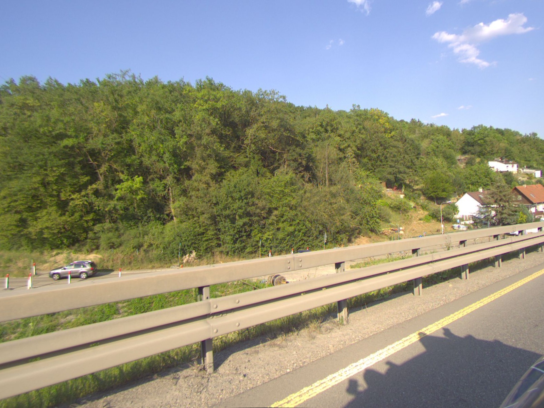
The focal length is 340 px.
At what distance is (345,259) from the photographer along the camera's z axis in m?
46.7

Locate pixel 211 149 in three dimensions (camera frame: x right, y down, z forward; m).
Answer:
(-9.58, -8.26, 53.40)

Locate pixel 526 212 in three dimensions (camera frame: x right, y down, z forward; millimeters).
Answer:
(52221, 1686, 69360)

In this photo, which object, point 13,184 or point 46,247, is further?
point 46,247

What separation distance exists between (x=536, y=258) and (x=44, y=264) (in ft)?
162

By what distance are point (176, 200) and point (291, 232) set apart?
1683cm

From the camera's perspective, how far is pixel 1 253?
152 feet

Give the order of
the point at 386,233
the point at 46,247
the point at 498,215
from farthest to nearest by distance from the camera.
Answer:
the point at 498,215, the point at 386,233, the point at 46,247

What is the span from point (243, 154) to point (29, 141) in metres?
32.5

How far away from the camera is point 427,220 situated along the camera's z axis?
253ft

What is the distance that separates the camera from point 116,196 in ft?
145

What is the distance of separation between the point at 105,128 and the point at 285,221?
29.7m

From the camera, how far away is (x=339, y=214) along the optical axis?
5321 centimetres

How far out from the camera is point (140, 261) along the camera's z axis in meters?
42.9

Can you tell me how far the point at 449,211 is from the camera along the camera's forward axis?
75.3m

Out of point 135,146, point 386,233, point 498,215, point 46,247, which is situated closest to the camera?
point 46,247

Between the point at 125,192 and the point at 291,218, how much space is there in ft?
76.6

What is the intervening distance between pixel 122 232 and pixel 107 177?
1081cm

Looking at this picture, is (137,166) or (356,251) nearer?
(137,166)

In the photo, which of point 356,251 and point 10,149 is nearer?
point 10,149

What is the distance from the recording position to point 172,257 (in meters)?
43.8

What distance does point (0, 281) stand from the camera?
3588cm

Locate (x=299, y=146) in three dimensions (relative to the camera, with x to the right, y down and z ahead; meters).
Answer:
(5.16, -10.26, 62.65)
